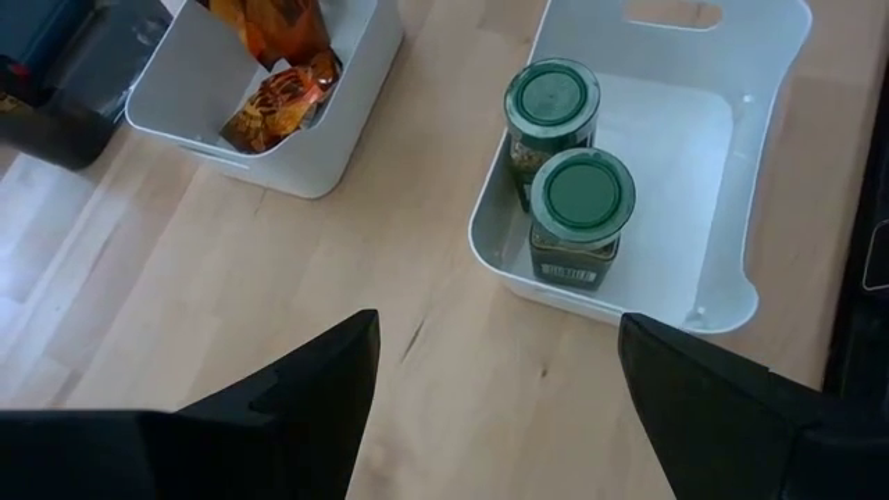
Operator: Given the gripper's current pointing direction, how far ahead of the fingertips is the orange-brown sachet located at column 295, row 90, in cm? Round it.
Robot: Approximately 28 cm
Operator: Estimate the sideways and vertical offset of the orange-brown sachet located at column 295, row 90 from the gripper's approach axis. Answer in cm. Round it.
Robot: Left 13 cm; up 6 cm
